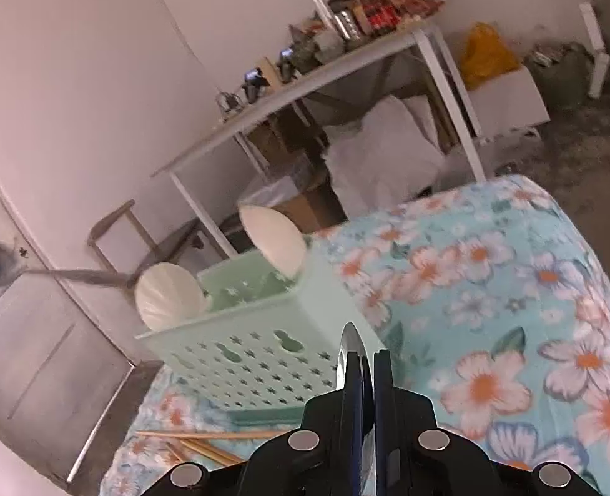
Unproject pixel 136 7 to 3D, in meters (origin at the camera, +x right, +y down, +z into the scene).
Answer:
(-1.205, -1.595, 2.039)

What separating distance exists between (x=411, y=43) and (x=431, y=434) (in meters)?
1.042

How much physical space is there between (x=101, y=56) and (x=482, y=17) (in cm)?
211.9

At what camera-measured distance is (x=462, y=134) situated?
0.962 meters

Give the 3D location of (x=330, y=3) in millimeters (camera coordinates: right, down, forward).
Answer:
(82, -1359, 1828)

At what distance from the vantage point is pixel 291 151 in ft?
6.583

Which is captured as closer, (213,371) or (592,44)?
(213,371)

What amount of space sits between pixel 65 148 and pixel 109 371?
1.138 meters

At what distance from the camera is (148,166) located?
78.64 inches

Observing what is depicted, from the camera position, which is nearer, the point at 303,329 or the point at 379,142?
the point at 303,329

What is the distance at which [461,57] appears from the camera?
5.320ft

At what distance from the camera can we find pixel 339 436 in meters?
0.079

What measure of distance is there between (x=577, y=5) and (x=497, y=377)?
2141mm

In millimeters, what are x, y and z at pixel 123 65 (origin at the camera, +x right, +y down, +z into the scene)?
(-1137, -1091, 1950)

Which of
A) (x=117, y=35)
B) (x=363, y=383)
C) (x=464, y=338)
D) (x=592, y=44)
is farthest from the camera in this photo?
(x=117, y=35)

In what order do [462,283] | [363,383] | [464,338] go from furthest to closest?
[462,283], [464,338], [363,383]

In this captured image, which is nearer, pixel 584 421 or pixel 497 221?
pixel 584 421

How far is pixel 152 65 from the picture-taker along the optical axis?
2.120 m

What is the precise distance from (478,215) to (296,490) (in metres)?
0.360

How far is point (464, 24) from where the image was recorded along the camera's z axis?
1.658 meters

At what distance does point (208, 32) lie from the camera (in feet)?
7.381

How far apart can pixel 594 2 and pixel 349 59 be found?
1.492 m

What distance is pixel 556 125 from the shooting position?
143.4 centimetres
